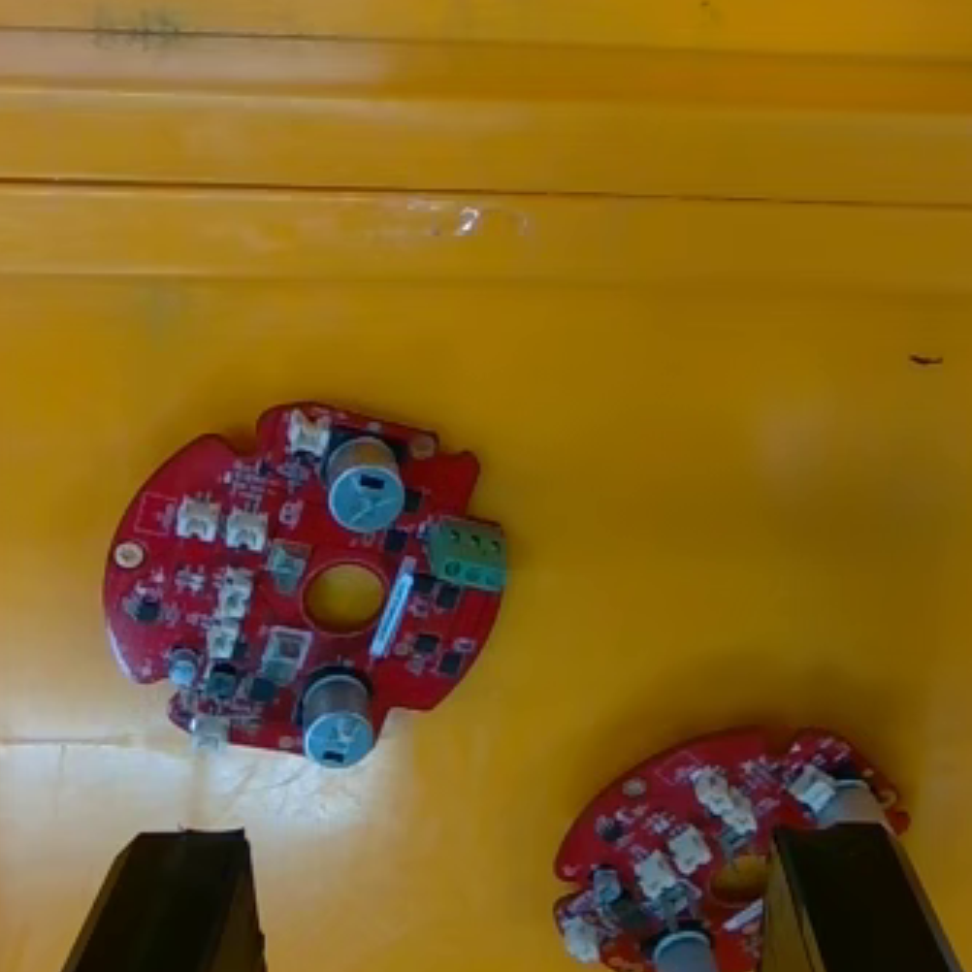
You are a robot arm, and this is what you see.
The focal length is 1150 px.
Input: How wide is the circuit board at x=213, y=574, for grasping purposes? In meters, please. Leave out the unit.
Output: 0.091
